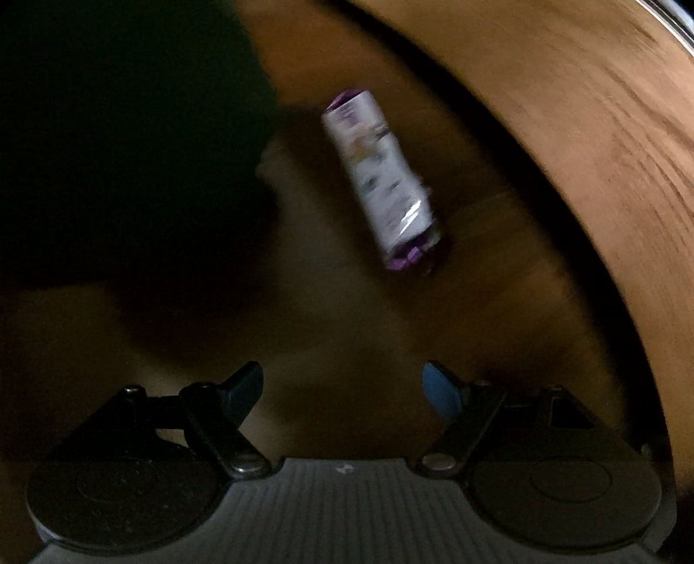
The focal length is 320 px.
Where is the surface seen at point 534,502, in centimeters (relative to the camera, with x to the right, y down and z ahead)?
(3.4, 3.9, 4.2)

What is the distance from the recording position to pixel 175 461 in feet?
0.18

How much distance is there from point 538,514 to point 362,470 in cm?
3.6

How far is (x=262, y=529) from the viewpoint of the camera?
0.04 meters

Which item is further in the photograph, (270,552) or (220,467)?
(220,467)

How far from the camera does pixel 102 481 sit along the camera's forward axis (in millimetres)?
42

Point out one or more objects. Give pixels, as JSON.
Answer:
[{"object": "wooden board", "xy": [585, 143]}]

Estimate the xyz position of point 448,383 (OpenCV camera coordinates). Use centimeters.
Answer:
(3.6, 3.4, 10.8)

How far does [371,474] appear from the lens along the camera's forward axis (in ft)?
0.18

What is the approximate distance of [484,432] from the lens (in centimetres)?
6.9

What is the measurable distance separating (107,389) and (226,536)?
281 mm

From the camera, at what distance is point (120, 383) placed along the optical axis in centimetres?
22.9

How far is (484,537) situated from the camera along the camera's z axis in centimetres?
3.7

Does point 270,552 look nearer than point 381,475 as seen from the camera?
Yes

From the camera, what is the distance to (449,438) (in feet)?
0.22

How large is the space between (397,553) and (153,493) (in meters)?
0.04
